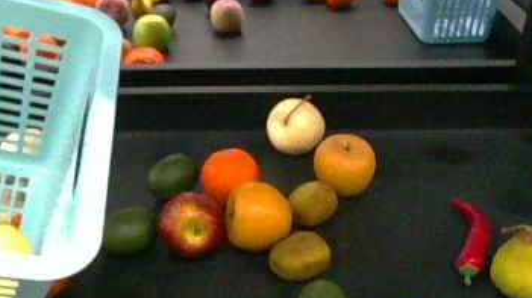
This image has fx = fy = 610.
Is it true or false that the lime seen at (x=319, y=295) lies on the side of the red apple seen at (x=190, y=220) opposite the left?
A) true
B) false
-> A
Ranking the objects by how close they appear to the image's bottom edge, closest first, does the red apple rank above the lime?
A) no
B) yes
-> A
